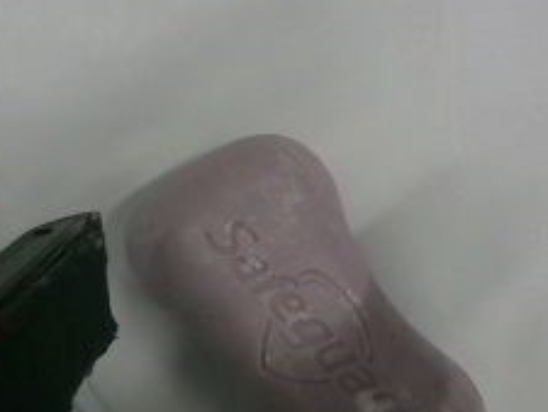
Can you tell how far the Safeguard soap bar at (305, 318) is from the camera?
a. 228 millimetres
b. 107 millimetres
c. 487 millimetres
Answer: b. 107 millimetres
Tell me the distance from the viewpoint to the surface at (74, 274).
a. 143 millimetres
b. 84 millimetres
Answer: b. 84 millimetres
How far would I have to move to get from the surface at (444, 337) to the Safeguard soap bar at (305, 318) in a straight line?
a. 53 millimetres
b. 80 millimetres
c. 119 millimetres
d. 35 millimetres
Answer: a. 53 millimetres
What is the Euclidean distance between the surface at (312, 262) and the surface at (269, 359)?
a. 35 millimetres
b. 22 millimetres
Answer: b. 22 millimetres
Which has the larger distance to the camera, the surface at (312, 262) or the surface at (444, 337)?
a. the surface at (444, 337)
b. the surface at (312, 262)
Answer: a. the surface at (444, 337)
